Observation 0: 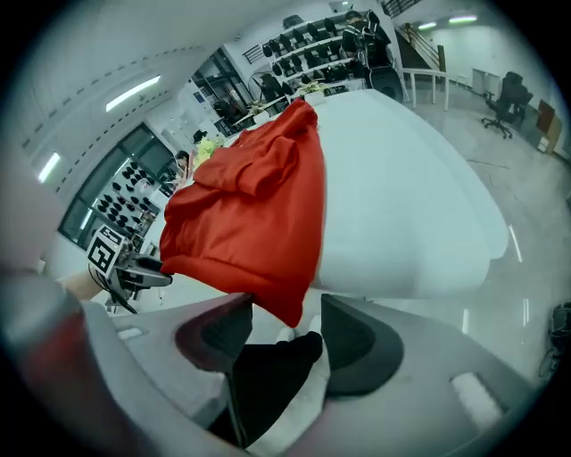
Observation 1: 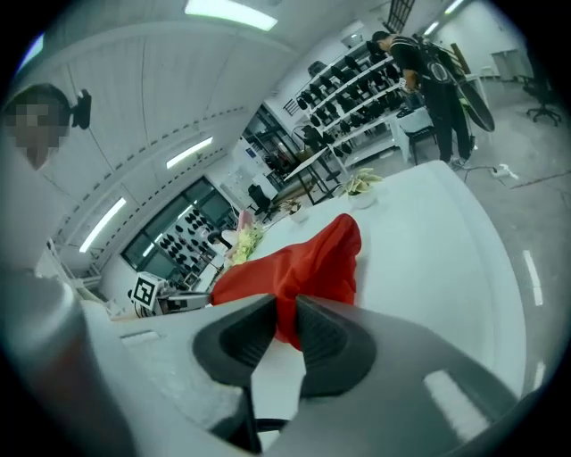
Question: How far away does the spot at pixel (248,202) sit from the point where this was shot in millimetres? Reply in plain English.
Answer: Its depth is about 4239mm.

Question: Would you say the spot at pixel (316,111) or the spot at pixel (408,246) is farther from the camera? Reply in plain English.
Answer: The more distant is the spot at pixel (316,111).

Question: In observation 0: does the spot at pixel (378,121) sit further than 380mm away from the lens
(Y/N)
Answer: N

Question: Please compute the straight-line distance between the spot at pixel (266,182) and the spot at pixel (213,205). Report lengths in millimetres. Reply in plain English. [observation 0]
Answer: About 117mm, straight-line.

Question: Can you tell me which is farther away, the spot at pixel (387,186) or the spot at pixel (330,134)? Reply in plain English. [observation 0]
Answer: It's the spot at pixel (330,134).

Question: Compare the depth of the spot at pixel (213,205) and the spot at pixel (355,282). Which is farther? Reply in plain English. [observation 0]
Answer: The spot at pixel (213,205) is more distant.

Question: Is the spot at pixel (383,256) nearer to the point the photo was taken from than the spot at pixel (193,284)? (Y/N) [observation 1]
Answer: Y

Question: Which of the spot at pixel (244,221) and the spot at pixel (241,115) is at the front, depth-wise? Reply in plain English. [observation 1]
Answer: The spot at pixel (244,221) is closer.

